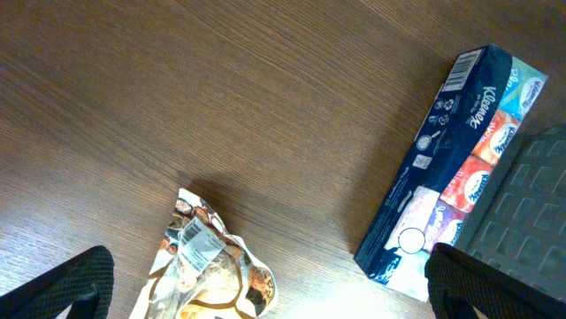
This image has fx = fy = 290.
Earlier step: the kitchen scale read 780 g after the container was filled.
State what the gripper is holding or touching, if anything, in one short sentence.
The gripper isn't holding anything.
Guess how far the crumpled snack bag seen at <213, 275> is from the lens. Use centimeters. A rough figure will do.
about 27 centimetres
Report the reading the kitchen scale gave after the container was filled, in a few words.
780 g
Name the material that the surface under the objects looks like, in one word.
Wood
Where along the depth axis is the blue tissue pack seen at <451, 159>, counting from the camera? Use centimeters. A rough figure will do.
about 28 centimetres
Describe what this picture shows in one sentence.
A crumpled, shiny wrapper and a dark blue pack with colourful panels lie on a brown wood-grain surface, with part of a dark textured object at the right edge and two black gripper fingertips at the bottom.
